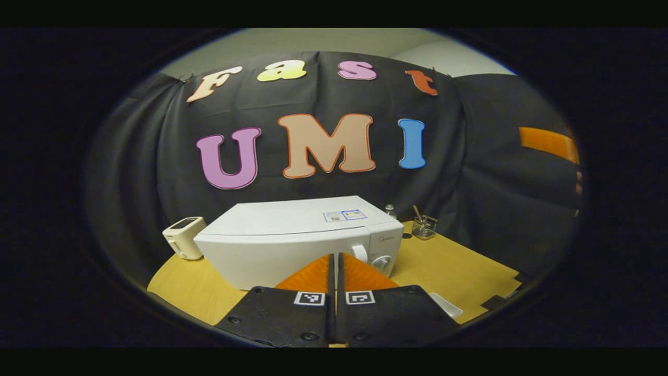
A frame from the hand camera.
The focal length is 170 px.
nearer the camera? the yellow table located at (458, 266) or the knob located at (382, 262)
The knob.
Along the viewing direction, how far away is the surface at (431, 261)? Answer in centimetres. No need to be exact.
45 centimetres.
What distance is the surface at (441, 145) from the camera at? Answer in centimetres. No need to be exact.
66 centimetres.
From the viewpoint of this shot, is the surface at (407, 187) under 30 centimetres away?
No.
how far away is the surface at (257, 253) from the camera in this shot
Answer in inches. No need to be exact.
10 inches.
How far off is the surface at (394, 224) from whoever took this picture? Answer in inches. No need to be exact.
11 inches.
